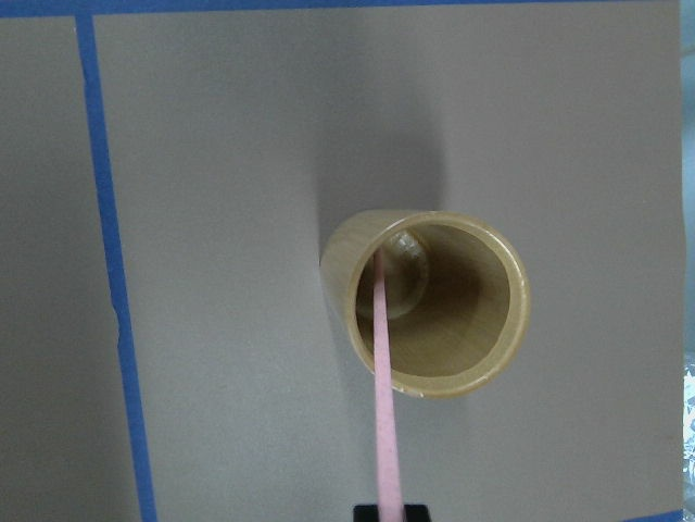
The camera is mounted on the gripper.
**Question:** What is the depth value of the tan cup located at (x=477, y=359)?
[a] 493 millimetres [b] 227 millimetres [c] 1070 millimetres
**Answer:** b

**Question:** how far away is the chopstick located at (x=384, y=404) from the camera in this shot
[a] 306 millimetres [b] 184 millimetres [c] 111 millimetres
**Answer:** b

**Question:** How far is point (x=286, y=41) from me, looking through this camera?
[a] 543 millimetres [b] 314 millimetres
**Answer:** b

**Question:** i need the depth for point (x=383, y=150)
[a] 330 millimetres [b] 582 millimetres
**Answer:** a

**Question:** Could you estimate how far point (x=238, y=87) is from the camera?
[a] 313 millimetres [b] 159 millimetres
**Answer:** a

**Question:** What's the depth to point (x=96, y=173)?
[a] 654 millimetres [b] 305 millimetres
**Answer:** b

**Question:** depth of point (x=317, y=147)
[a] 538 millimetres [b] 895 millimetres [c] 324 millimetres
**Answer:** c

